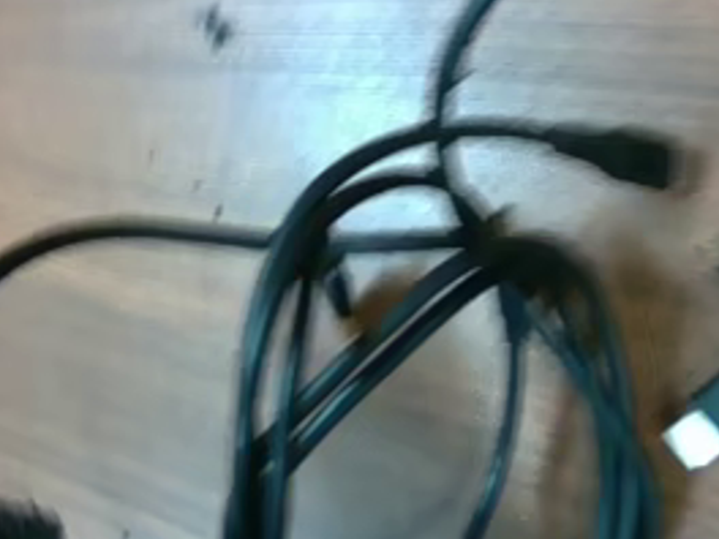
Which lies at a shorter distance from the camera: the spot at 208,534 or the spot at 556,330?
=> The spot at 556,330, by the look of it.
Camera distance of the spot at 407,366?
=> The depth is 30.3 cm.
Determine the distance from the spot at 556,330 to the spot at 652,216.
=> approx 4.4 cm
Let me know the depth of the spot at 494,347.
=> Looks like 28.6 cm.
What's the distance to the spot at 148,344 from the camera position?
=> 37.3 cm.
Say the depth of the spot at 652,216.
=> 26.1 cm from the camera.
Find the distance between the spot at 99,216 and the camera.
=> Close to 39.4 cm.
How far apart, point to point, are the spot at 99,216 and the spot at 148,344?
=> About 6.4 cm apart.
